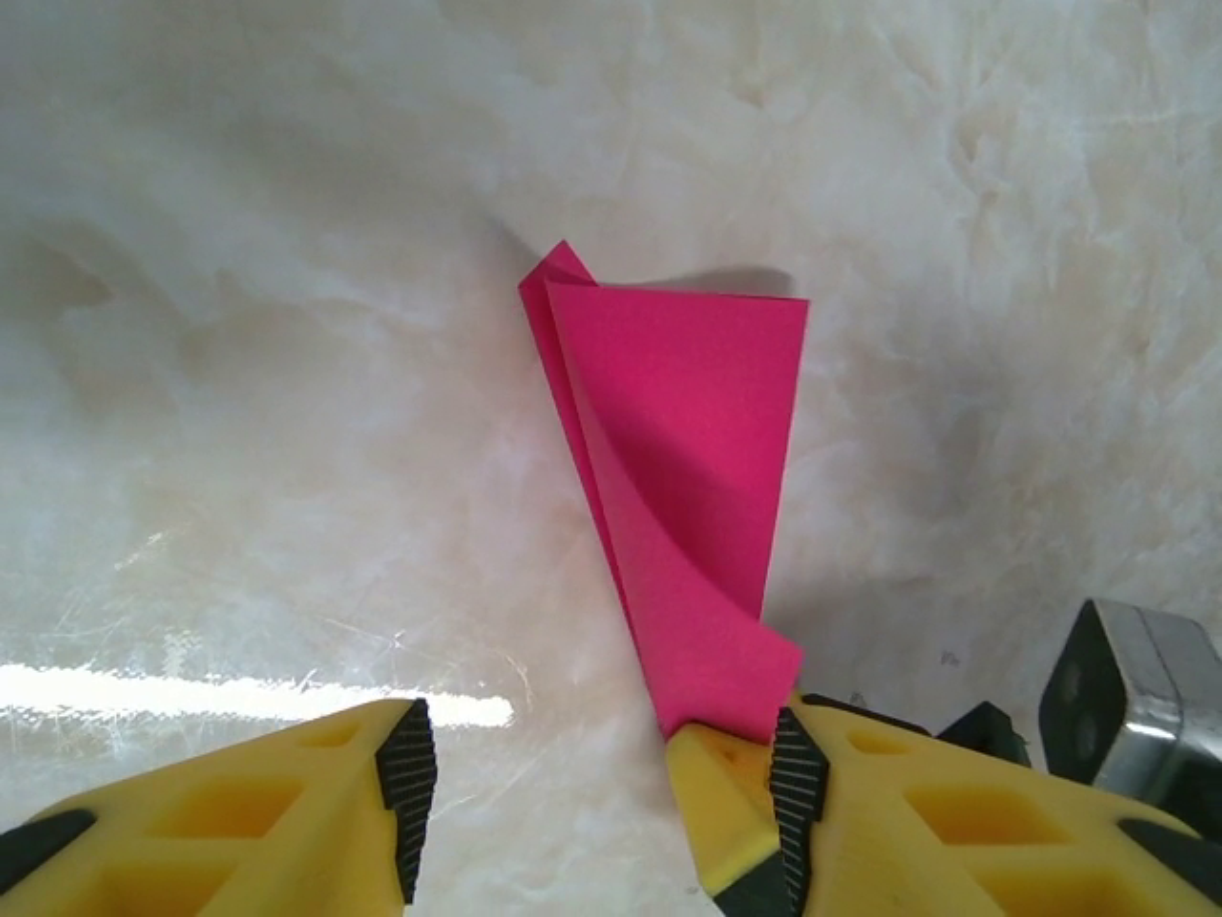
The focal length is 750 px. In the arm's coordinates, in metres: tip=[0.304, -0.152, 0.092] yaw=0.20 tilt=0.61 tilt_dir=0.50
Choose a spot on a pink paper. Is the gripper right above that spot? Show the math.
Pink paper: pixel (673, 383)
Going straight down, the gripper lands at: (391, 539)
Error right in the picture ≈ 0.069 m
Error up in the picture ≈ 0.028 m
Picture right, in the arm's axes = (cos(yaw), sin(yaw)) = (cos(0.20), sin(0.20)) = (0.980, 0.199)
Picture up, in the arm's axes = (-sin(yaw), cos(yaw)) = (-0.199, 0.980)
Move = error right × picture right + error up × picture up = 0.069 × (0.980, 0.199) + 0.028 × (-0.199, 0.980) = (0.062, 0.041) m
Goal = tip + move = (0.304, -0.152) + (0.062, 0.041) = (0.366, -0.111) m
Length of the move = √(0.062² + 0.041²) = 0.074 m
Lined up (within 0.02 m)? 0.074 ≥ 0.02, so no
